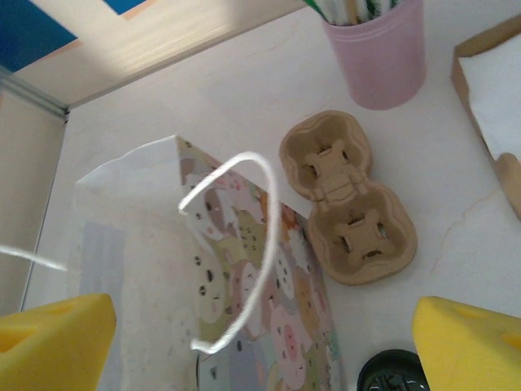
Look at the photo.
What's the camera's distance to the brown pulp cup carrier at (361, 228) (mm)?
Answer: 387
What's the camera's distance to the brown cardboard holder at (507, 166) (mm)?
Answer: 313
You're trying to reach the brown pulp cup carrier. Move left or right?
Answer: right
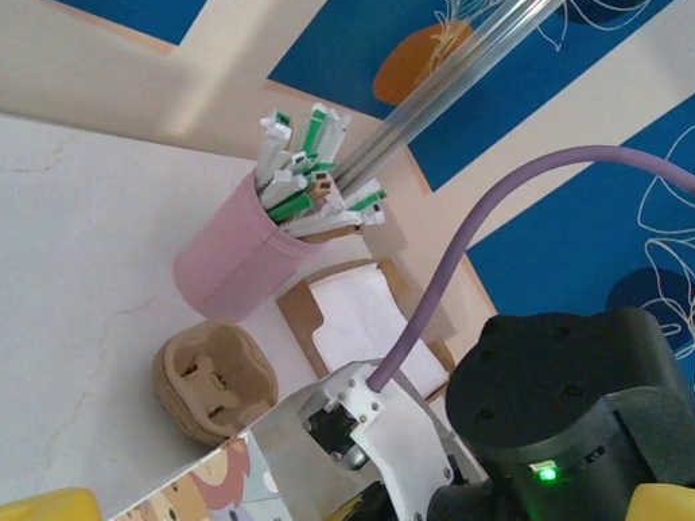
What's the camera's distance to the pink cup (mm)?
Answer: 519
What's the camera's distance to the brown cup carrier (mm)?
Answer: 515
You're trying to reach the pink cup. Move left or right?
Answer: left
